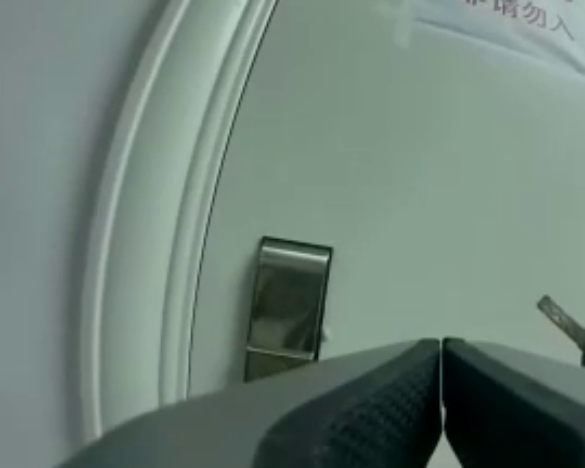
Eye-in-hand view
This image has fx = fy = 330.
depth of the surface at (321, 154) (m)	0.331
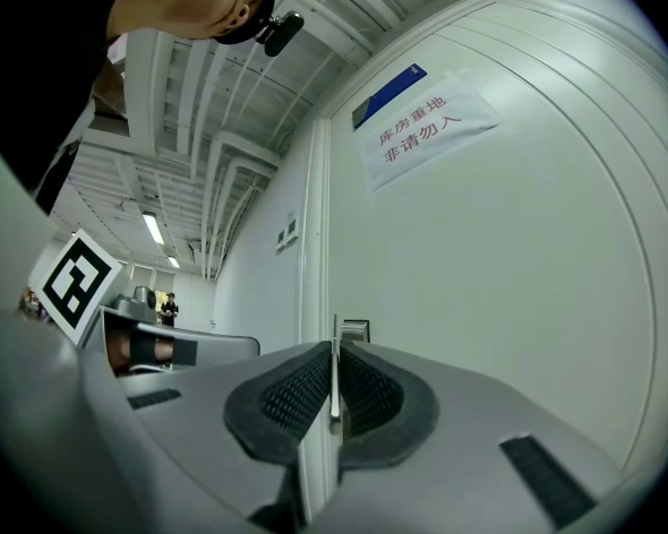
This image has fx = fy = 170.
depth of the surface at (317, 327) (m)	0.429
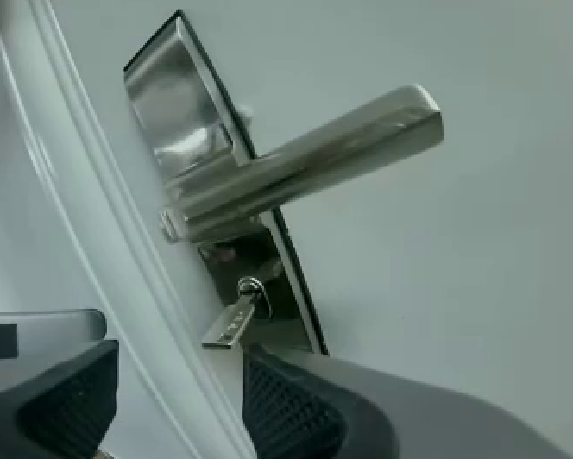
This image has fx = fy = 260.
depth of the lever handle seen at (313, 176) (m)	0.092
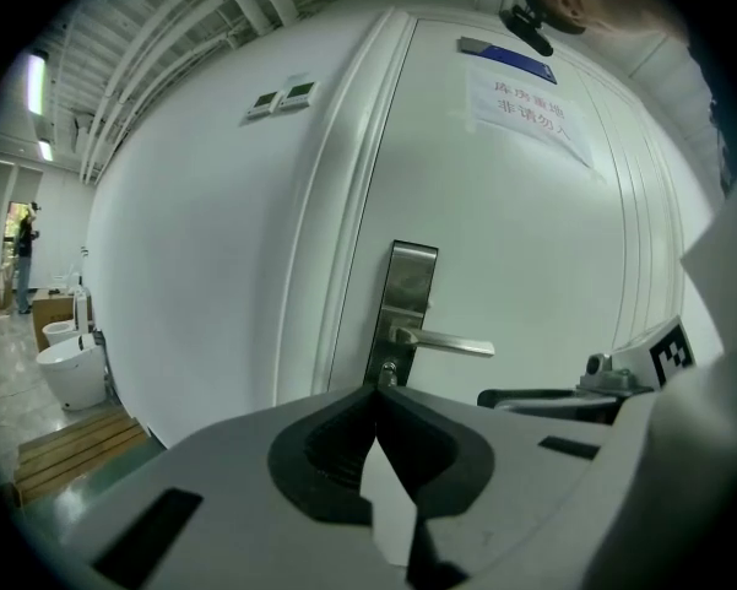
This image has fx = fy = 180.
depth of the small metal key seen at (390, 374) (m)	0.268
